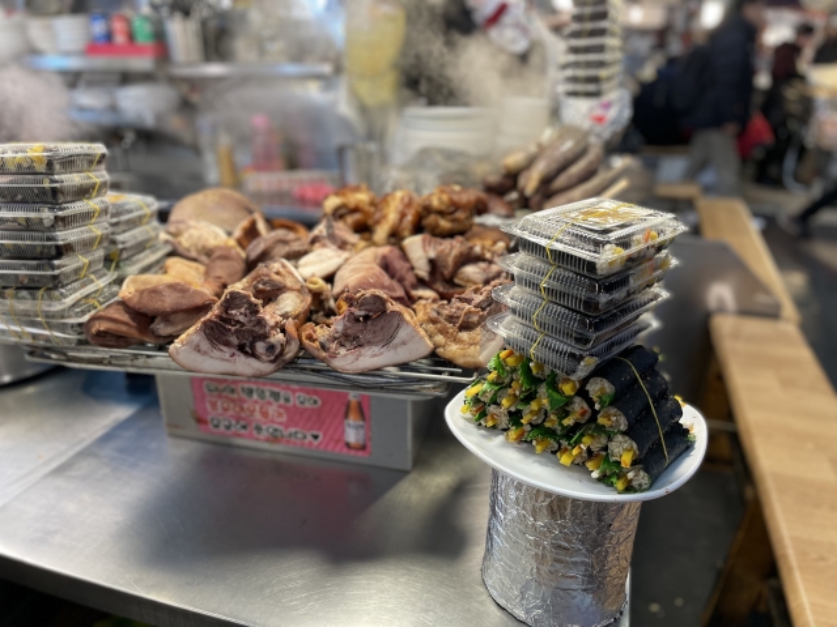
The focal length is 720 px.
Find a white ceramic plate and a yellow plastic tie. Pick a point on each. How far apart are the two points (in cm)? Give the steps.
White ceramic plate: pixel (573, 474), depth ≈ 73.1 cm
Yellow plastic tie: pixel (651, 405), depth ≈ 73.8 cm
Gap in the image plane ≈ 10.8 cm
Depth gap = 73.8 − 73.1 = 0.7 cm
Distance = √(gap in the image plane² + depth gap²) = √(10.8² + 0.7²) = 10.8 cm
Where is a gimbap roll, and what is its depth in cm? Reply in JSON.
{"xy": [644, 433], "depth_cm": 71.8}
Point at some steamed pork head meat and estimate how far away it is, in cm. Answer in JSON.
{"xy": [249, 325], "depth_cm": 85.7}
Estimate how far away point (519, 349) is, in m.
0.769
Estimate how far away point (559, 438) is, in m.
0.750
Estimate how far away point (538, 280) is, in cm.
74.8
